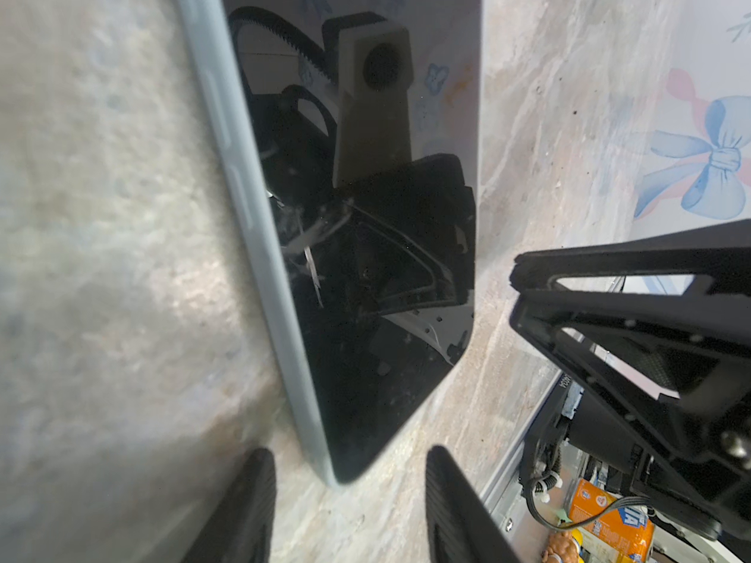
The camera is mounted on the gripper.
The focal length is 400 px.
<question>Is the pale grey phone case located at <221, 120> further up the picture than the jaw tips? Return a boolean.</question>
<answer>true</answer>
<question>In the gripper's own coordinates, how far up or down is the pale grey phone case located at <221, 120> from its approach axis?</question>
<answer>up 7.4cm</answer>
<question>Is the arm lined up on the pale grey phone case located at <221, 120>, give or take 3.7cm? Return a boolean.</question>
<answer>false</answer>
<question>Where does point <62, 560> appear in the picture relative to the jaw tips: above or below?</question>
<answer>below</answer>
